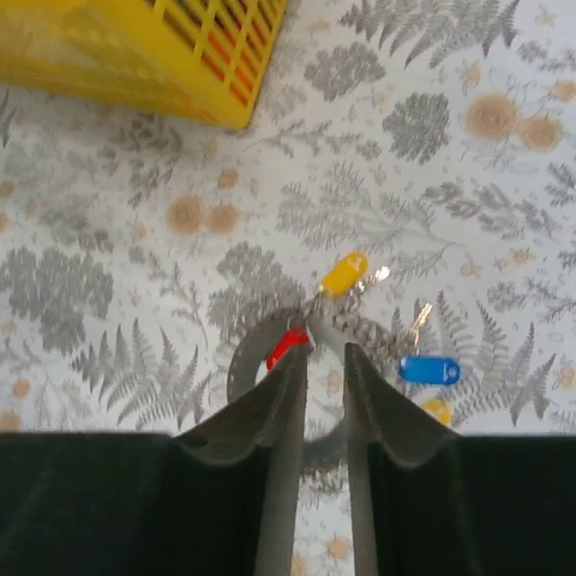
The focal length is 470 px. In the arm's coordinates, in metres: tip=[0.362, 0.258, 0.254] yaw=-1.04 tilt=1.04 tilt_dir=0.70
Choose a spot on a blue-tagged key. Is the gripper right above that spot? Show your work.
Blue-tagged key: pixel (439, 371)
Where the gripper would land: (410, 357)
Gap right in the image: about 0.023 m
Gap up in the image: about -0.011 m
Image right, in the arm's axes = (cos(yaw), sin(yaw)) = (cos(-1.04), sin(-1.04)) = (0.506, -0.862)
Image up, in the arm's axes = (-sin(yaw), cos(yaw)) = (0.862, 0.506)
Move = gap right * image right + gap up * image up = 0.023 * (0.506, -0.862) + (-0.011) * (0.862, 0.506) = (0.002, -0.025) m
Goal = tip + move = (0.362, 0.258) + (0.002, -0.025) = (0.364, 0.233) m
Length of the move = sqrt(0.002^2 + (-0.025)^2) = 0.025 m
Lined up (within 0.02 m)? 0.025 >= 0.02, so no
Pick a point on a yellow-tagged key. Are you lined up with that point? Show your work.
Yellow-tagged key: pixel (354, 264)
Where the gripper would land: (410, 357)
Gap right in the image: about -0.045 m
Gap up in the image: about 0.077 m
Image right, in the arm's axes = (cos(yaw), sin(yaw)) = (cos(-1.04), sin(-1.04)) = (0.506, -0.862)
Image up, in the arm's axes = (-sin(yaw), cos(yaw)) = (0.862, 0.506)
Move = gap right * image right + gap up * image up = -0.045 * (0.506, -0.862) + 0.077 * (0.862, 0.506) = (0.044, 0.078) m
Goal = tip + move = (0.362, 0.258) + (0.044, 0.078) = (0.406, 0.336) m
Length of the move = sqrt(0.044^2 + 0.078^2) = 0.090 m
Lined up (within 0.02 m)? 0.090 >= 0.02, so no
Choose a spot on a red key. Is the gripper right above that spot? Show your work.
Red key: pixel (298, 333)
Where the gripper would land: (410, 357)
Gap right in the image: about -0.094 m
Gap up in the image: about 0.020 m
Image right, in the arm's axes = (cos(yaw), sin(yaw)) = (cos(-1.04), sin(-1.04)) = (0.506, -0.862)
Image up, in the arm's axes = (-sin(yaw), cos(yaw)) = (0.862, 0.506)
Move = gap right * image right + gap up * image up = -0.094 * (0.506, -0.862) + 0.020 * (0.862, 0.506) = (-0.030, 0.091) m
Goal = tip + move = (0.362, 0.258) + (-0.030, 0.091) = (0.332, 0.349) m
Length of the move = sqrt((-0.030)^2 + 0.091^2) = 0.096 m
Lined up (within 0.02 m)? 0.096 >= 0.02, so no
